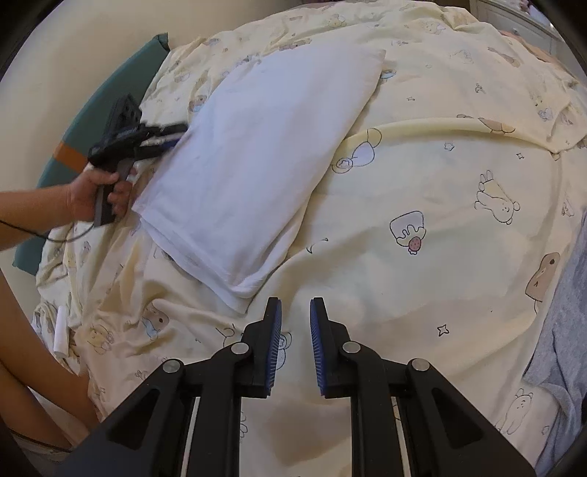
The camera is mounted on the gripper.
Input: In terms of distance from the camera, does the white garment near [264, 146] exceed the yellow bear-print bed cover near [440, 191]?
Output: yep
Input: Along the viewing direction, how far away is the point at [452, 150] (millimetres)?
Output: 140
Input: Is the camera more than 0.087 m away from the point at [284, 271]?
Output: yep
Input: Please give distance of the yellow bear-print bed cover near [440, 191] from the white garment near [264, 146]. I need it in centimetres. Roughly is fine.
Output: 15
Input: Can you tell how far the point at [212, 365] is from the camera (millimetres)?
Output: 65
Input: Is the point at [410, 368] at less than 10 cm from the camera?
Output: yep
